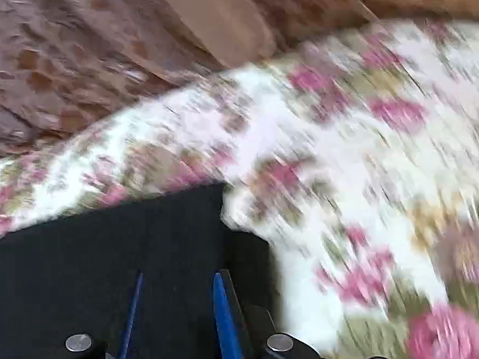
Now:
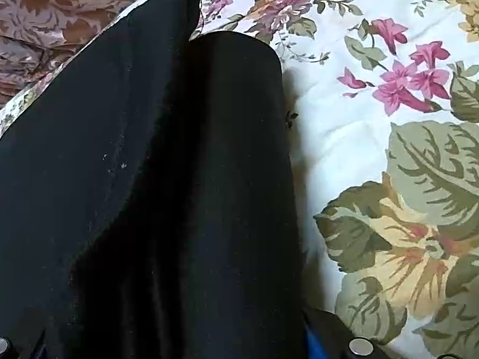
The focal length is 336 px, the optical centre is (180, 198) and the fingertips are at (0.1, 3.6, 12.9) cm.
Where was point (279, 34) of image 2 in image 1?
[273, 215]
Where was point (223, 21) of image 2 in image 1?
[225, 181]
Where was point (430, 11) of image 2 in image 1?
[391, 220]
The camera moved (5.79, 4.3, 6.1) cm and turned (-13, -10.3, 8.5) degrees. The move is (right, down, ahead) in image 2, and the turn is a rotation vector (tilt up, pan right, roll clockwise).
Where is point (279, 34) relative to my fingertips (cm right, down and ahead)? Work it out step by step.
Match in image 1: (273, 215)
Lens distortion: too large to triangulate
Depth by eye: about 18.5 cm
Right of the camera: about 6.2 cm
Down from the camera: about -10.2 cm
Offset = (right, down, depth) - fingertips = (6.2, -10.2, 18.5) - (0.1, 3.6, 12.9) = (6.1, -13.8, 5.6) cm
Would the fingertips close on that exact spot? no
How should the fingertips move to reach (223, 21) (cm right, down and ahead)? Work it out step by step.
Match in image 1: (225, 181)
Lens distortion: too large to triangulate
Depth by eye: about 24.2 cm
Right of the camera: about 3.4 cm
Down from the camera: about -14.2 cm
Offset = (right, down, depth) - fingertips = (3.4, -14.2, 24.2) - (0.1, 3.6, 12.9) = (3.3, -17.8, 11.3) cm
Would the fingertips close on that exact spot? no
